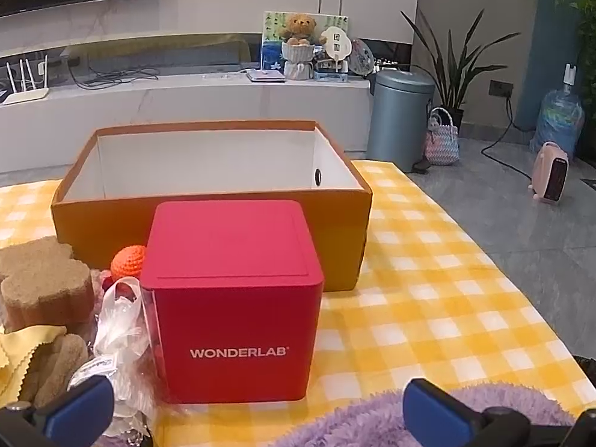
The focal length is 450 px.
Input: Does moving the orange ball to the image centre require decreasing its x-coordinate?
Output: no
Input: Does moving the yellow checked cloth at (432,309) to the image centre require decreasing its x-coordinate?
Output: yes
